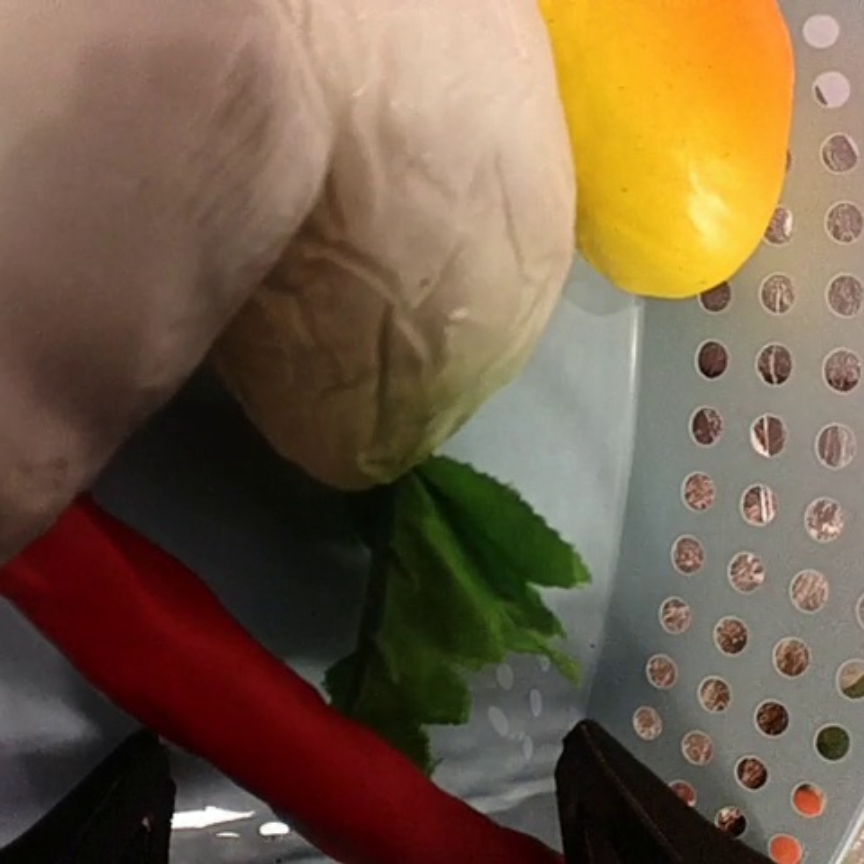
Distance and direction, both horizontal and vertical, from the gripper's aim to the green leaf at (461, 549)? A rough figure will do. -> 1cm right, then 4cm up.
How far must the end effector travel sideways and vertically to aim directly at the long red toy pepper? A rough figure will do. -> 2cm left, then 4cm up.
